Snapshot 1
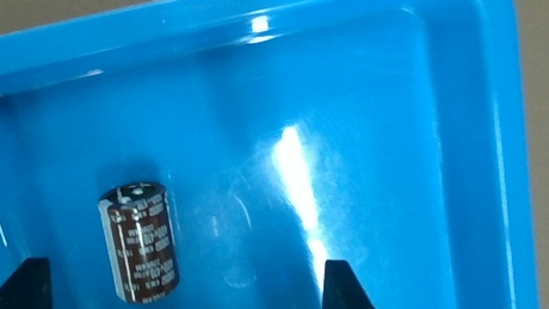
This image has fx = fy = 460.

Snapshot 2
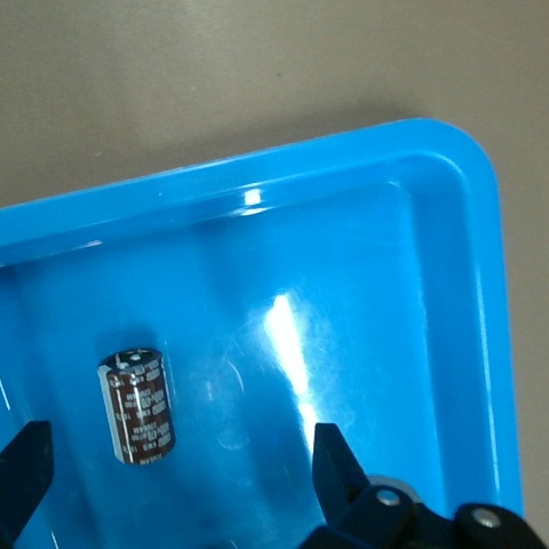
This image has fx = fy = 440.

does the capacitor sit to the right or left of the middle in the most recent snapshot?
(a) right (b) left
(b)
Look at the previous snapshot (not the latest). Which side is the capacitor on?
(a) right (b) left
(b)
